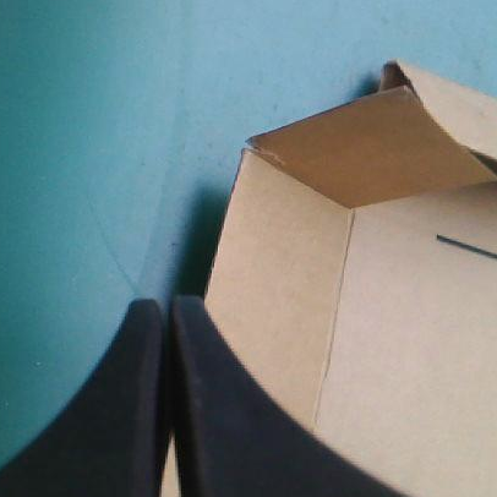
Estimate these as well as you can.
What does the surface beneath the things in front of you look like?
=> It is a plain blue-green surface with some small marks on it.
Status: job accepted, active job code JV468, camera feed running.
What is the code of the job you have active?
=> The active job code is JV468.
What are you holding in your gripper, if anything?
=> Nothing that can be seen
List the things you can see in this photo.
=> Open cardboard box, thin dark stick-like object, dark gripper fingers, blue-green surface
Measure how far the box at column 435, row 338 is from the gripper's fingertips. Answer in cm. A rough figure will do. Leave out the unit.
=> 28
